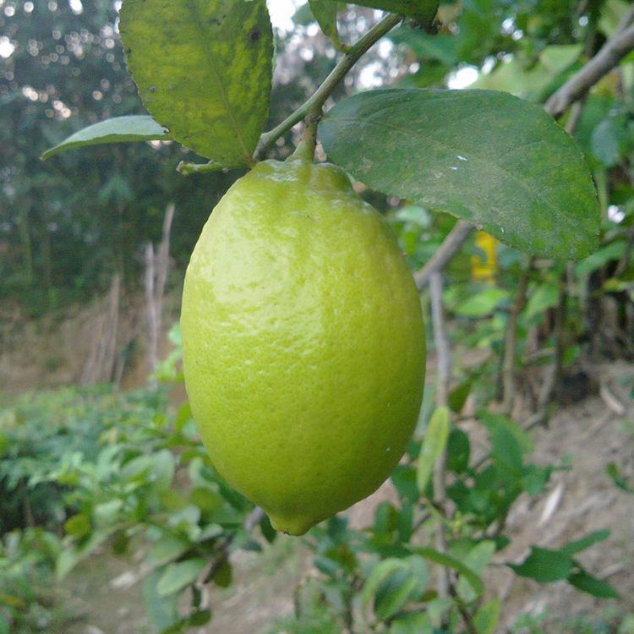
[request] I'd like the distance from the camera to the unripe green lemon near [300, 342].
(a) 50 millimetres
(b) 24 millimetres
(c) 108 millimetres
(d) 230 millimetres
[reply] d
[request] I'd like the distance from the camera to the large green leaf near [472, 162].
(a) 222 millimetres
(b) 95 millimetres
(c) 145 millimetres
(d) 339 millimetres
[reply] a
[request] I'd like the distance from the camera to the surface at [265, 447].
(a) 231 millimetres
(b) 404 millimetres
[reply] a
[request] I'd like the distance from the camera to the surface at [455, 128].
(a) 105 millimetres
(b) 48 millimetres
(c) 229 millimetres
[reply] c
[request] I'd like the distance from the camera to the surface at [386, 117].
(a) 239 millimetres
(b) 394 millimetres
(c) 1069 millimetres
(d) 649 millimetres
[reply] a
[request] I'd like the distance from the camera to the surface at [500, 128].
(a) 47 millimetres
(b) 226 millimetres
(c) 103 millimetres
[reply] b
